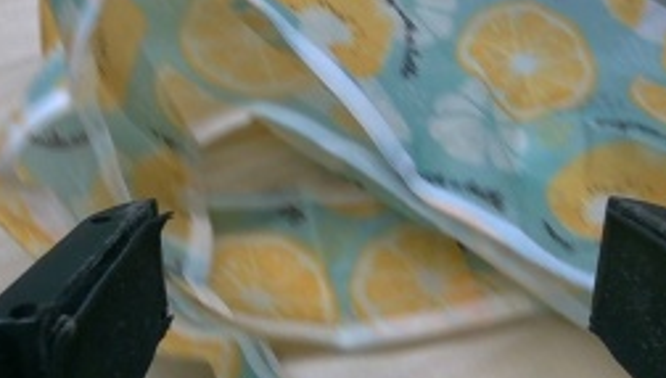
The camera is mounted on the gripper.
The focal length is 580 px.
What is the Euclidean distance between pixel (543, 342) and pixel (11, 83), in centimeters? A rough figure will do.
approx. 22cm

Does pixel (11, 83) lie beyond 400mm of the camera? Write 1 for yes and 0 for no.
0

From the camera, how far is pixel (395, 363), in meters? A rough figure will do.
approx. 0.18m

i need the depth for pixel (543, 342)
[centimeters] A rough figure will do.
approx. 18cm

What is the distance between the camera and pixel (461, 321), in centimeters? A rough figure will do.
approx. 18cm

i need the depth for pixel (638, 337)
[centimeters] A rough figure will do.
approx. 9cm

